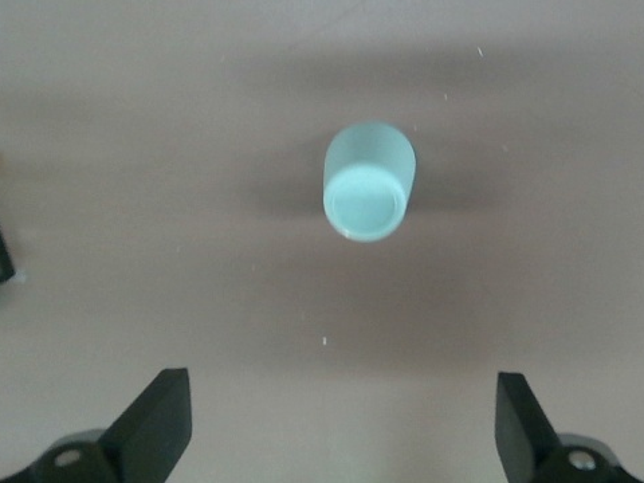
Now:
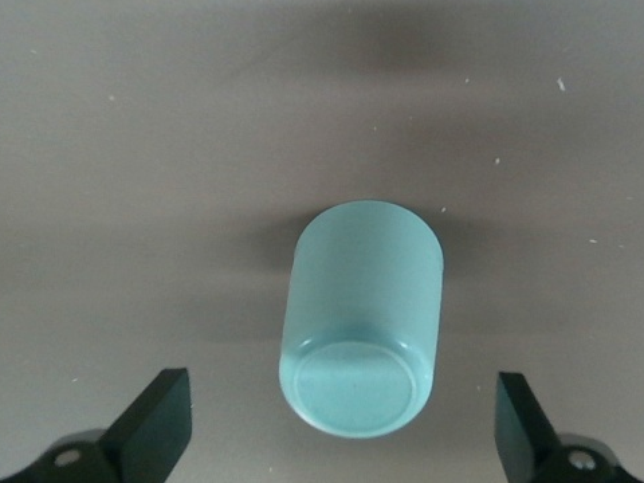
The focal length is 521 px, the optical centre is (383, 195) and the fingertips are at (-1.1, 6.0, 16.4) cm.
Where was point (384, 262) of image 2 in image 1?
[379, 147]
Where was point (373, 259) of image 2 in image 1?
[373, 145]
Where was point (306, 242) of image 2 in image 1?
[332, 145]
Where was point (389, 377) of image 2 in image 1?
[383, 196]
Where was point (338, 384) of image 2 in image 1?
[355, 201]
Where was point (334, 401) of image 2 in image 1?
[353, 211]
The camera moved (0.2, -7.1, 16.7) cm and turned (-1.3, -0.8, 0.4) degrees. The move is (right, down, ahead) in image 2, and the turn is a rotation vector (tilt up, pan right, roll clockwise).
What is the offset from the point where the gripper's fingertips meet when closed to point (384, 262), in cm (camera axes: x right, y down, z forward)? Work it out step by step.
Same point in image 1: (379, 147)
Lens distortion: small
Without the rotation = (379, 147) rotated by (1.3, 0.8, -0.4) degrees = (386, 135)
Parallax in y = 135 - 262 = -127 px
Pixels from centre = 135 - 195 = -60 px
Depth = (focal length · move down - pixels from centre · move ahead) / parallax = (521 · (-7.1) - (-60) · 16.7) / (-127) = (-3699.1 - (-1002)) / (-127) = -2697.1 / (-127) = 21.2 cm
Right of the camera = (x - centre x) · depth / focal length = (384 - 383) · 21.2 / 521 = 0.0 cm
Down from the camera = (y - centre y) · depth / focal length = (262 - 195) · 21.2 / 521 = 2.7 cm
Offset = (right, down, depth) - fingertips = (0.0, 2.7, 21.2) - (-1.1, 6.0, 16.4) = (1.1, -3.3, 4.8) cm
Would closing now pinch that exact spot? no
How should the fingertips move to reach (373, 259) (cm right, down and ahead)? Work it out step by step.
Same point in image 1: (373, 145)
Lens distortion: small
Without the rotation = (373, 145) rotated by (1.3, 0.8, -0.4) degrees = (380, 133)
Parallax in y = 133 - 259 = -126 px
Pixels from centre = 133 - 195 = -62 px
Depth = (focal length · move down - pixels from centre · move ahead) / parallax = (521 · (-7.1) - (-62) · 16.7) / (-126) = (-3699.1 - (-1035.4)) / (-126) = -2663.7 / (-126) = 21.1 cm
Right of the camera = (x - centre x) · depth / focal length = (373 - 383) · 21.1 / 521 = -0.4 cm
Down from the camera = (y - centre y) · depth / focal length = (259 - 195) · 21.1 / 521 = 2.6 cm
Offset = (right, down, depth) - fingertips = (-0.4, 2.6, 21.1) - (-1.1, 6.0, 16.4) = (0.7, -3.4, 4.7) cm
Would closing now pinch that exact spot? no
